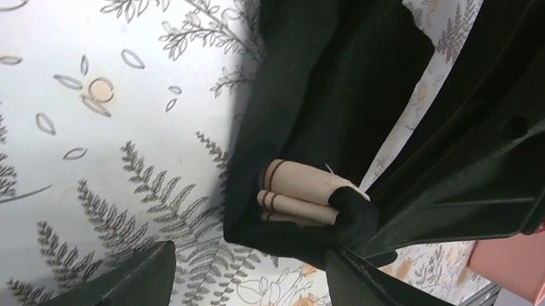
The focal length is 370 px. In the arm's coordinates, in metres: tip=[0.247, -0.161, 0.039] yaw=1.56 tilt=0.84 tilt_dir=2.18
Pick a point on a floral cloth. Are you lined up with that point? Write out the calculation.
Floral cloth: pixel (105, 86)
Going straight down, the gripper lands at: (227, 237)
Gap right in the image ~ -0.040 m
Gap up in the image ~ 0.066 m
Image right, in the arm's axes = (cos(yaw), sin(yaw)) = (cos(1.56), sin(1.56)) = (0.011, 1.000)
Image up, in the arm's axes = (-sin(yaw), cos(yaw)) = (-1.000, 0.011)
Move = gap right * image right + gap up * image up = -0.040 * (0.011, 1.000) + 0.066 * (-1.000, 0.011) = (-0.066, -0.039) m
Goal = tip + move = (0.247, -0.161) + (-0.066, -0.039) = (0.181, -0.200) m
Length of the move = sqrt((-0.066)**2 + (-0.039)**2) = 0.077 m
Lined up (within 0.02 m)? 0.077 >= 0.02, so no
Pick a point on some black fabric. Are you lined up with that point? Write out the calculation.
Black fabric: pixel (349, 54)
Going straight down, the gripper lands at: (227, 237)
Gap right in the image ~ 0.066 m
Gap up in the image ~ 0.073 m
Image right, in the arm's axes = (cos(yaw), sin(yaw)) = (cos(1.56), sin(1.56)) = (0.011, 1.000)
Image up, in the arm's axes = (-sin(yaw), cos(yaw)) = (-1.000, 0.011)
Move = gap right * image right + gap up * image up = 0.066 * (0.011, 1.000) + 0.073 * (-1.000, 0.011) = (-0.072, 0.067) m
Goal = tip + move = (0.247, -0.161) + (-0.072, 0.067) = (0.175, -0.094) m
Length of the move = sqrt((-0.072)**2 + 0.067**2) = 0.098 m
Lined up (within 0.02 m)? 0.098 >= 0.02, so no
